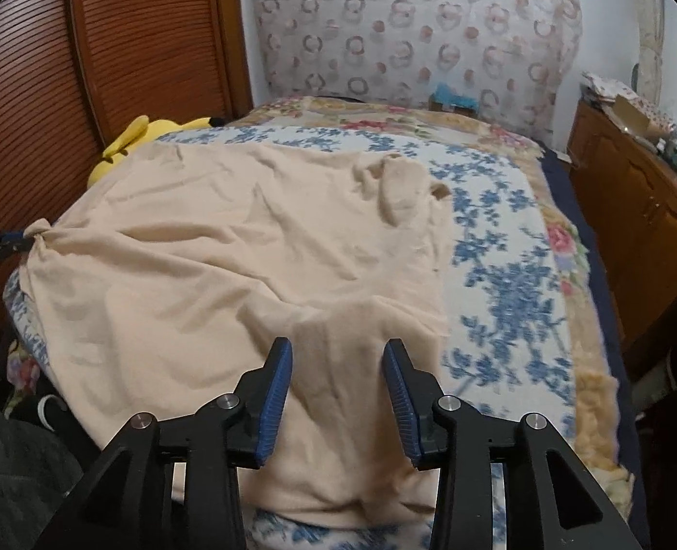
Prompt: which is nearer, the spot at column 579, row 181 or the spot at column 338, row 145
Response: The spot at column 338, row 145

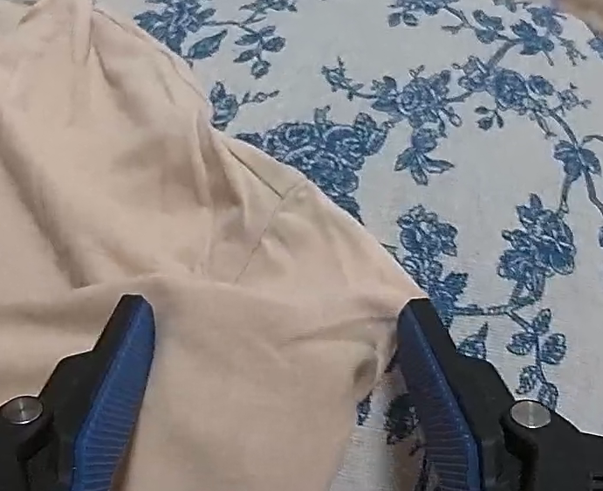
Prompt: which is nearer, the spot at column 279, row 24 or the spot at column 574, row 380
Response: The spot at column 574, row 380

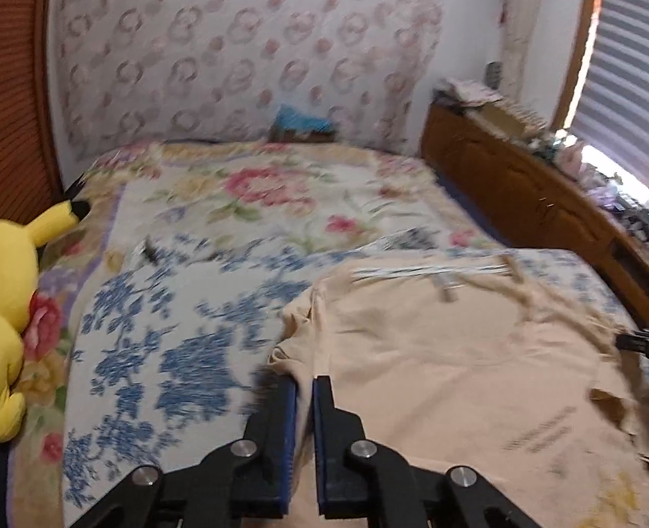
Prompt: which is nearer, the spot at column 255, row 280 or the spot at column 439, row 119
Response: The spot at column 255, row 280

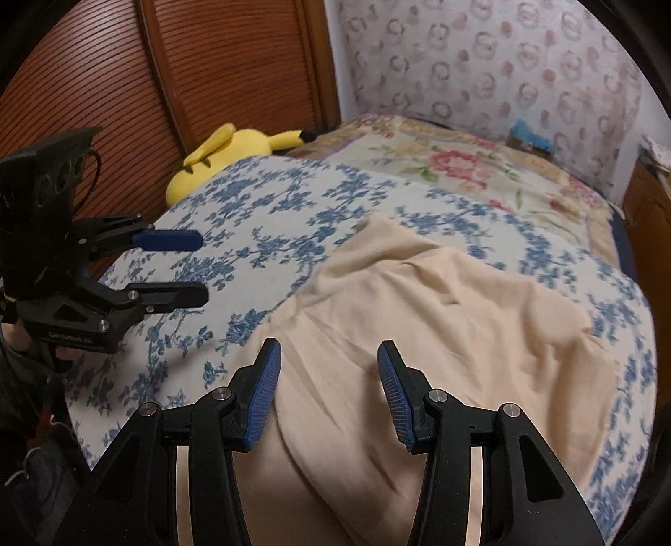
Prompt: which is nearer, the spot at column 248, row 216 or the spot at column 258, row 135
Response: The spot at column 248, row 216

